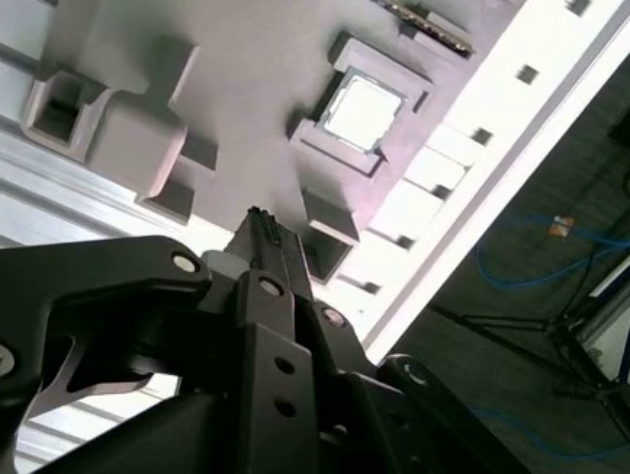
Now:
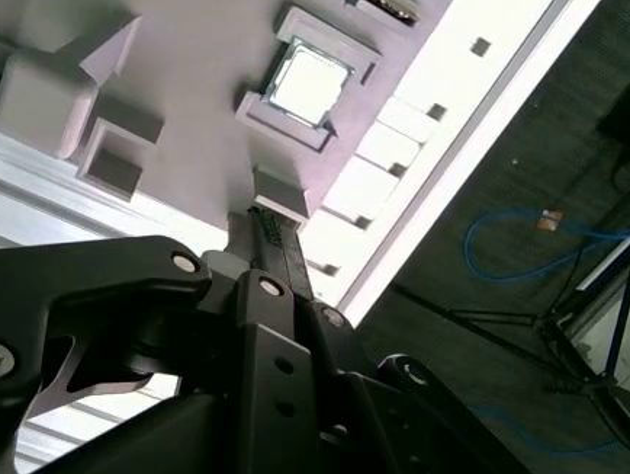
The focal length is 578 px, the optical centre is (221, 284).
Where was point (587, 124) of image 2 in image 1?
[601, 132]
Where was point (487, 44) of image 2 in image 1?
[534, 72]
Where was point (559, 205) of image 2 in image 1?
[571, 212]
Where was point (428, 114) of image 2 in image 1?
[474, 138]
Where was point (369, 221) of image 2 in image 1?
[412, 242]
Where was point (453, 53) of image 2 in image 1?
[501, 81]
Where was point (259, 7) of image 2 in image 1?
[315, 38]
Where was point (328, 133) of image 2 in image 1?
[379, 158]
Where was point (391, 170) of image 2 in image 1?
[435, 192]
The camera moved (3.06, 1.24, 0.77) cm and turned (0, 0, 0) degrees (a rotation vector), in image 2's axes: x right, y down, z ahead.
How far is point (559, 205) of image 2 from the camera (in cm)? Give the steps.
Same point in image 1: (571, 212)
Lens distortion: small
With the camera's turn undone = (571, 212) rotated by (0, 0, 0) degrees = (571, 212)
Disparity in x = 571 - 559 = 12 px
Pixels from centre = 571 - 221 = 350 px
Depth = (focal length × move right - pixels from centre × move ahead) / disparity = (578 × 3.06 - 350 × 0.77) / 12 = (1768.68 - 269.5) / 12 = 1499.18 / 12 = 124.9 cm
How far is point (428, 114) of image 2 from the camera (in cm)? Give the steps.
Same point in image 1: (474, 138)
Lens distortion: small
With the camera's turn undone = (474, 138) rotated by (0, 0, 0) degrees = (474, 138)
Disparity in x = 474 - 428 = 46 px
Pixels from centre = 474 - 221 = 253 px
Depth = (focal length × move right - pixels from centre × move ahead) / disparity = (578 × 3.06 - 253 × 0.77) / 46 = (1768.68 - 194.81) / 46 = 1573.87 / 46 = 34.2 cm
